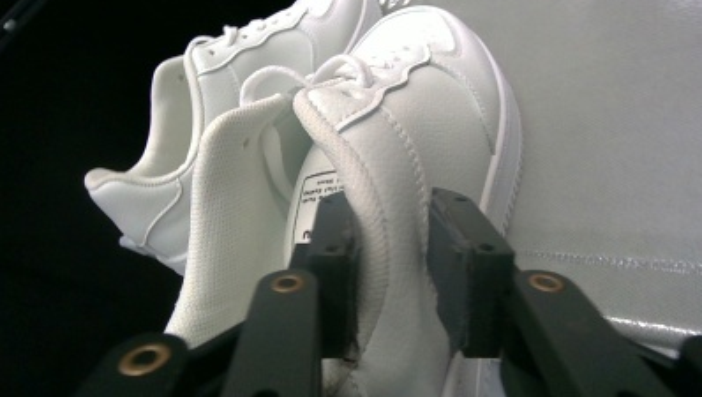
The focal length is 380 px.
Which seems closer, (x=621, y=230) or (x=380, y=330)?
(x=380, y=330)

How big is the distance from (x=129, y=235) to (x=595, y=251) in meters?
0.240

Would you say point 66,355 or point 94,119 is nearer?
point 94,119

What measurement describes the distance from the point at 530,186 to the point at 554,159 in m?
0.017

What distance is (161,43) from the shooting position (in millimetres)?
914

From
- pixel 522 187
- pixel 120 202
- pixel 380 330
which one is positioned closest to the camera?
pixel 380 330

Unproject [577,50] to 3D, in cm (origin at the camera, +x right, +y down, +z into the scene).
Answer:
(11.6, -7.6, 19.2)

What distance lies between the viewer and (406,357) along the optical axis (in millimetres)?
91

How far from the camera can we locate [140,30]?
0.868 meters

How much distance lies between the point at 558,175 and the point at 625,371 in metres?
0.139

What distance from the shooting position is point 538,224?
16.6cm

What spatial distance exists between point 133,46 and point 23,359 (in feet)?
2.771

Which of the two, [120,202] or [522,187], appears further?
[120,202]

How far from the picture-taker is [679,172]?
0.144 meters

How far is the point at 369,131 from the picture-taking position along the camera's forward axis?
10.7 centimetres

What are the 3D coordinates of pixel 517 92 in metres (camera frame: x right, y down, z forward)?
(0.089, -0.056, 0.201)

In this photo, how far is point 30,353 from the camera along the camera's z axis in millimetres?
1013

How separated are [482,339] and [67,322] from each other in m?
1.333

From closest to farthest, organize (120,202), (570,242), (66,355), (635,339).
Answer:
(635,339), (570,242), (120,202), (66,355)

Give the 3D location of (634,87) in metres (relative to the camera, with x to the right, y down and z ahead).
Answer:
(0.128, -0.050, 0.169)

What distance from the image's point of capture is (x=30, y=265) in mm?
1033

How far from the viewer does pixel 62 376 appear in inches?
41.68

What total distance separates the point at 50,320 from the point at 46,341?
5.4 cm
